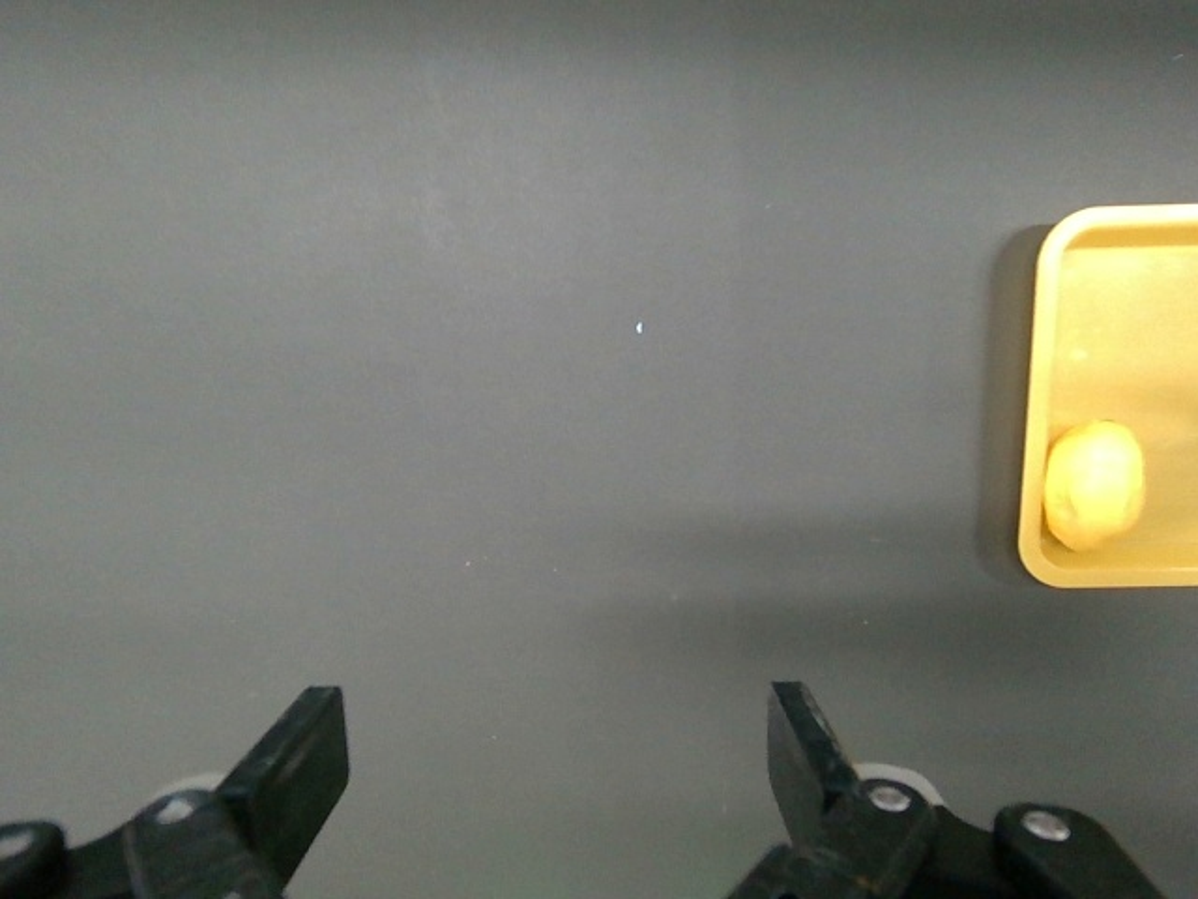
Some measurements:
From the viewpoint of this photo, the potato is 0.479 m away.
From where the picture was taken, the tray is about 0.507 m away.
